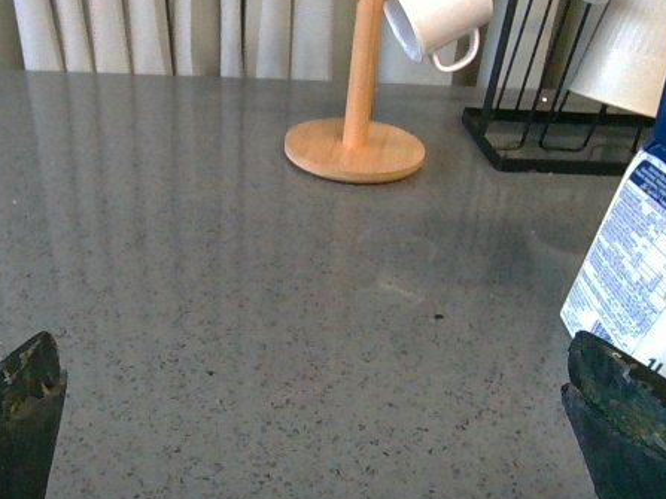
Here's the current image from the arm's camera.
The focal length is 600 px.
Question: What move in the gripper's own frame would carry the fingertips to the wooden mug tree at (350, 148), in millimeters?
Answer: In gripper coordinates, the offset from the fingertips to the wooden mug tree at (350, 148) is 79 mm right, 139 mm down and 402 mm forward.

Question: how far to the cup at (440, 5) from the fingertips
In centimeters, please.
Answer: Measured at the fingertips, my distance to the cup at (440, 5) is 41.3 cm.

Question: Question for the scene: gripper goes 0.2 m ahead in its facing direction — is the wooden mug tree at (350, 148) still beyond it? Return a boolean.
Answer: True

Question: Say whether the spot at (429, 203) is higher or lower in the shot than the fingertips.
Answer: The spot at (429, 203) is higher in the shot.

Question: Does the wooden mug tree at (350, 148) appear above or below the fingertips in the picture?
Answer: The wooden mug tree at (350, 148) appears above the fingertips in the picture.

